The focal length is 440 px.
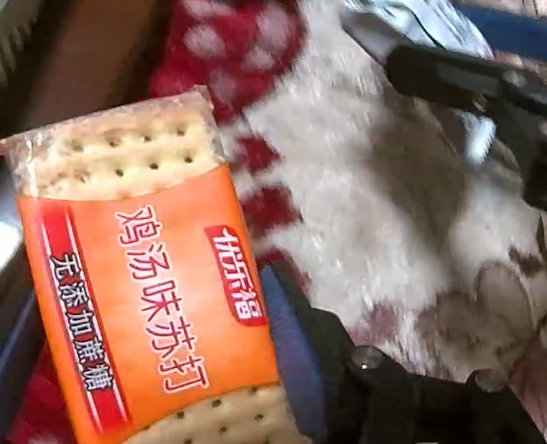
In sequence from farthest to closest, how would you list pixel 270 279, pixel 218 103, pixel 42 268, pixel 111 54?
1. pixel 218 103
2. pixel 111 54
3. pixel 270 279
4. pixel 42 268

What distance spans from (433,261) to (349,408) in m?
0.141

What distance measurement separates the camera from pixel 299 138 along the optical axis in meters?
0.207

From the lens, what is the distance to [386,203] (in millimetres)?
207

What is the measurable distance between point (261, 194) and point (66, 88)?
9.7cm

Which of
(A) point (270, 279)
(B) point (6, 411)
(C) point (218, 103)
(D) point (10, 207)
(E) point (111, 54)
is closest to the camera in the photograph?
(B) point (6, 411)

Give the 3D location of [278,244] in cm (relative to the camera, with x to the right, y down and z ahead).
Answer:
(0.2, 0.9, 18.6)

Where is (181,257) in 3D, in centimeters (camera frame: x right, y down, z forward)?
(-2.2, 0.9, 10.5)

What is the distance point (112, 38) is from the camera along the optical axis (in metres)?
0.183

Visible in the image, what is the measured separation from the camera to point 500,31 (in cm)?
15.7

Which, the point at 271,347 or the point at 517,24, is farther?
the point at 517,24

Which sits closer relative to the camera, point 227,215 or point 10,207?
point 227,215

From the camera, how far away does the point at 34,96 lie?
0.161 metres

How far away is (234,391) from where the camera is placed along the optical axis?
102mm

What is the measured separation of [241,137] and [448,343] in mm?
140

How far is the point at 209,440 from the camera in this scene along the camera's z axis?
97 mm

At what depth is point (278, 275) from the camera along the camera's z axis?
0.376 ft

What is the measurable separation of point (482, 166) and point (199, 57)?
0.566ft

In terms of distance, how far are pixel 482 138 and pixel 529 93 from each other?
47mm

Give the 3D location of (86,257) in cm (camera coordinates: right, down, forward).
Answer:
(-4.3, 0.9, 9.7)

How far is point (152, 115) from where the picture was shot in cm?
11.3

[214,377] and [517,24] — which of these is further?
[517,24]

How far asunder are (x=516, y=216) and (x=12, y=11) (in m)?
0.283
